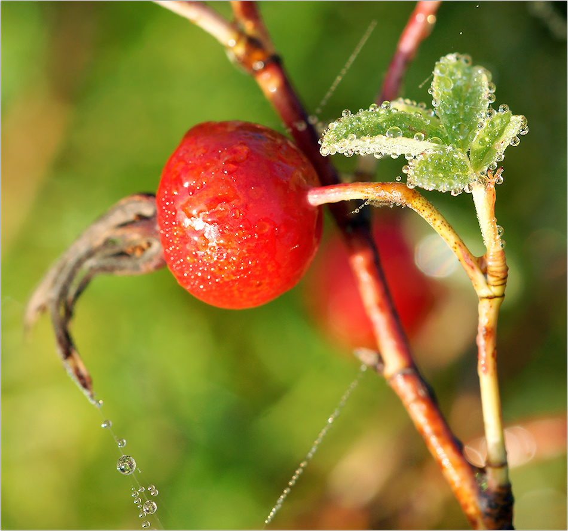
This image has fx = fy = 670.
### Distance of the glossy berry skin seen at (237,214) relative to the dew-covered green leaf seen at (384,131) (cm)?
1.2 centimetres

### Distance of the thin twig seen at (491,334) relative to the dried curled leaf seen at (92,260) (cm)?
3.2 centimetres

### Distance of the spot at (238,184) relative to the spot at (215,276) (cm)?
0.7 centimetres

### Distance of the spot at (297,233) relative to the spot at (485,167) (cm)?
1.4 centimetres

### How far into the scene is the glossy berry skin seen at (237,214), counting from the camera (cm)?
4.7 centimetres

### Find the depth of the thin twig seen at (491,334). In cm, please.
4.6 centimetres

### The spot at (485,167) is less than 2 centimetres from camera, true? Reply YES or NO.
NO

